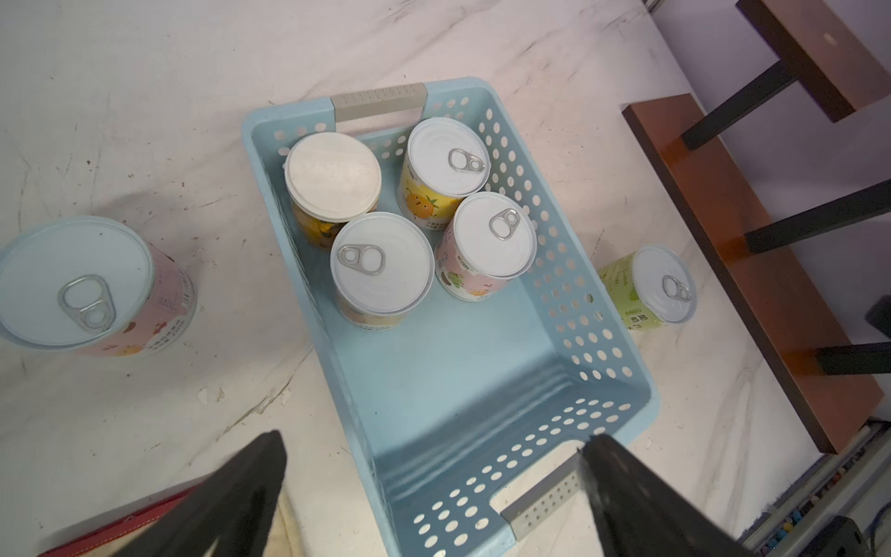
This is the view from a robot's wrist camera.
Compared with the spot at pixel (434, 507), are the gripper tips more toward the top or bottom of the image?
The gripper tips are nearer the top of the image than the spot at pixel (434, 507).

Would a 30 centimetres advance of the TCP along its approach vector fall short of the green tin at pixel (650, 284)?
No

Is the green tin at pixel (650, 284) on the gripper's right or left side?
Hmm, right.

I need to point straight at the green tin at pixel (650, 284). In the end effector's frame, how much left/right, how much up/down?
Go 20.3 centimetres to the right and 5.4 centimetres down.

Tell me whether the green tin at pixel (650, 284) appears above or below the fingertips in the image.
In the image, the green tin at pixel (650, 284) is above the fingertips.

